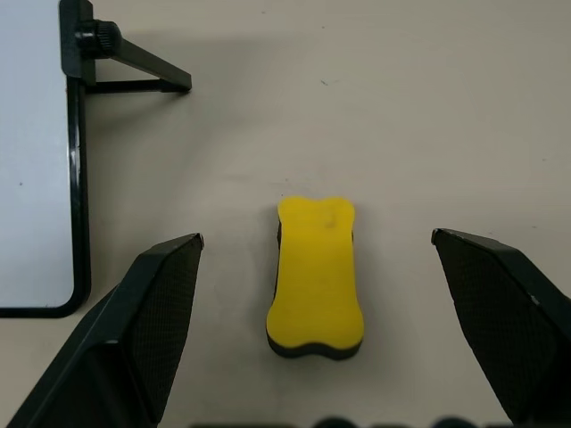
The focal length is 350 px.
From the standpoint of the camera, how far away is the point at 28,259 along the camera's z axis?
147 mm

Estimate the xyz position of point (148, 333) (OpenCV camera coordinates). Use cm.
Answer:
(-2.5, 2.3, 6.6)

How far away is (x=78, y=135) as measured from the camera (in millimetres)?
146

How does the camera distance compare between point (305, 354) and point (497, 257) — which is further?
point (305, 354)

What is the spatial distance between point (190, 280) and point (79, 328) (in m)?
0.03

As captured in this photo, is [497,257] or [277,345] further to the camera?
[277,345]

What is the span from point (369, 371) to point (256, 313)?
0.176 ft

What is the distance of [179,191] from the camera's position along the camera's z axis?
0.18 m

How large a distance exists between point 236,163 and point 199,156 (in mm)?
20

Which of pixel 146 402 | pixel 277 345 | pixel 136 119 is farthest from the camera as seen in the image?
pixel 136 119

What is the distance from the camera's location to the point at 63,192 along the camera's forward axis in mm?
147

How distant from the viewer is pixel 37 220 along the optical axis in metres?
0.15

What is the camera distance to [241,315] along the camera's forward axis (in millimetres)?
159

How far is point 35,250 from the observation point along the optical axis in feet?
0.48

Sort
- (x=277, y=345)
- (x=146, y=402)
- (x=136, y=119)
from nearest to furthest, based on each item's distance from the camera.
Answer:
(x=146, y=402), (x=277, y=345), (x=136, y=119)

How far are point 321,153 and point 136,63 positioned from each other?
0.330 ft

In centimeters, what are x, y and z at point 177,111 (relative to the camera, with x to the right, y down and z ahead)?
(-5.8, -5.7, 19.6)

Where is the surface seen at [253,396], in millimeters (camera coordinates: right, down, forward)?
(-11, 74, 141)

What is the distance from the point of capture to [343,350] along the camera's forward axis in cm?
13.5

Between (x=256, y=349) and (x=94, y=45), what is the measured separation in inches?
5.67

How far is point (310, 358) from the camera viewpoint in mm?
147

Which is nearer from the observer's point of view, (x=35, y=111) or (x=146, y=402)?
(x=146, y=402)

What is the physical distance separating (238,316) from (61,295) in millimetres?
75
